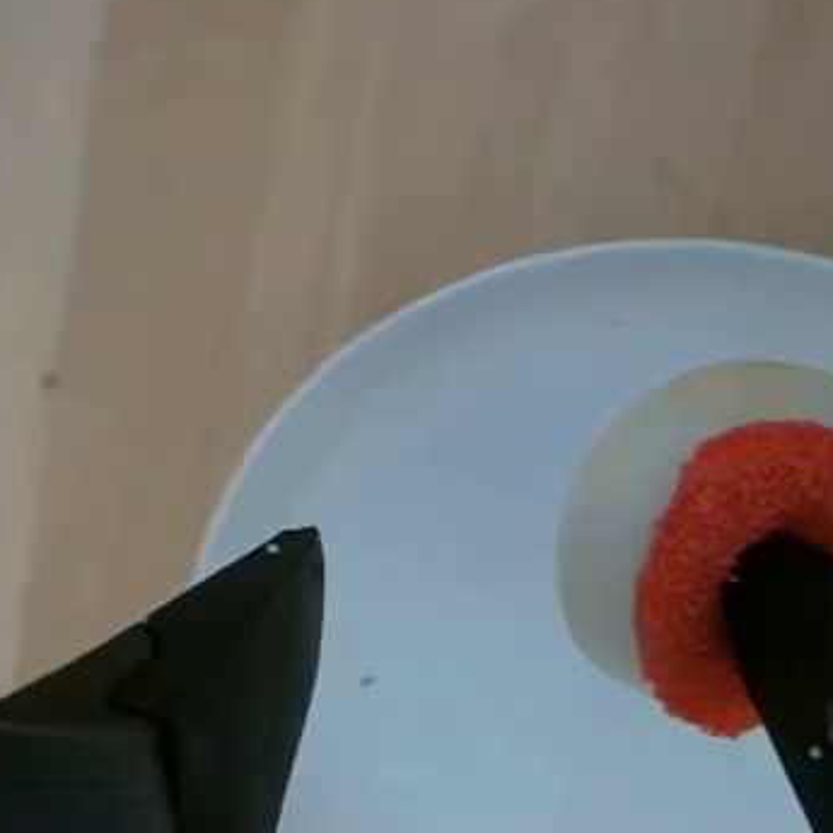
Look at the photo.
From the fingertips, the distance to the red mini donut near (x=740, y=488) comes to 3.1 centimeters.
